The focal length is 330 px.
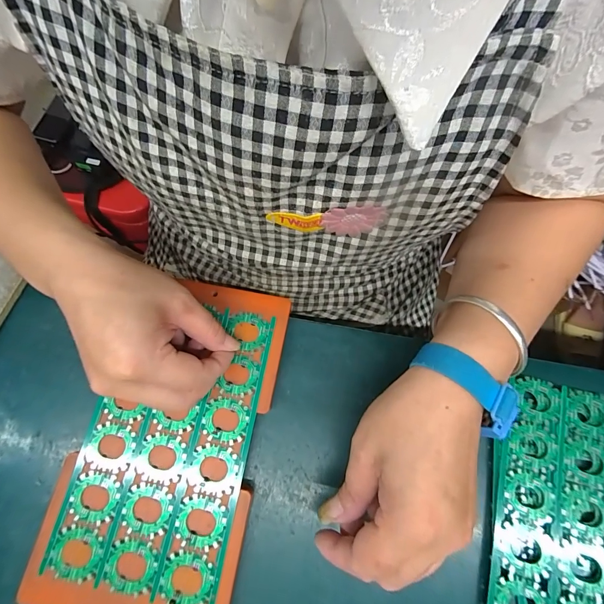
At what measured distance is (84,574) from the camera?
21.7cm

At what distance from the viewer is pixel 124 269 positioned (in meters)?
0.193

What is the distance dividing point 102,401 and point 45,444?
6.0cm

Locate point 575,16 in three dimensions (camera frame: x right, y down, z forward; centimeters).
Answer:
(10.6, -11.1, 12.8)

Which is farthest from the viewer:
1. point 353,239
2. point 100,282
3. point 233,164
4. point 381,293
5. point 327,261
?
point 381,293

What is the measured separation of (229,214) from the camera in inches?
8.33

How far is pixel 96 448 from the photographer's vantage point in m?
0.239

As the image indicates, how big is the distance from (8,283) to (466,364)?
0.369 metres

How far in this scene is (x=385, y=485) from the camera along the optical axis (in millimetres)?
175

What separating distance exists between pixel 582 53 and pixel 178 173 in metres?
0.194

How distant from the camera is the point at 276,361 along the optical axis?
26.0 cm

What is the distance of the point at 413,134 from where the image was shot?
125 mm

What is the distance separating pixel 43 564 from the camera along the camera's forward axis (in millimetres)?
218

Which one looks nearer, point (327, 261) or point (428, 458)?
point (428, 458)

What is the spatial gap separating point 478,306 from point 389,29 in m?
0.163

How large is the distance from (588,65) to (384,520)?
0.220m

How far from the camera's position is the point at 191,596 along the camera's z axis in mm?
215

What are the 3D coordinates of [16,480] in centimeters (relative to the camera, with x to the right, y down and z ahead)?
(-21.7, 13.5, 24.5)

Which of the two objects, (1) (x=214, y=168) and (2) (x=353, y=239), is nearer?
(1) (x=214, y=168)

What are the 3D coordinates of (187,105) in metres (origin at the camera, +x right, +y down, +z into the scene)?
(-0.052, -0.089, 0.145)

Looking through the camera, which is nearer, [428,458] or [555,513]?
[428,458]

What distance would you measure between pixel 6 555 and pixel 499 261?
1.364 ft

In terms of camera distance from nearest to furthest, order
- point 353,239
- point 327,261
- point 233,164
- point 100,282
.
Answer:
point 233,164
point 100,282
point 353,239
point 327,261
